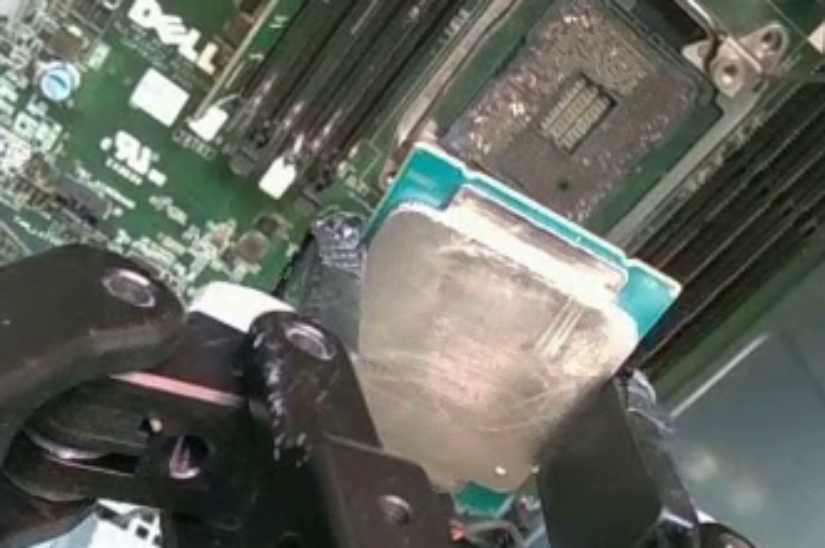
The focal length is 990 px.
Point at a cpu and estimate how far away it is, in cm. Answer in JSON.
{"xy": [487, 332], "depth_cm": 14.4}
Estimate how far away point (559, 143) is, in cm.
27.9
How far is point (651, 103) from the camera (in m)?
0.272
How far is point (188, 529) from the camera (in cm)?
11.0
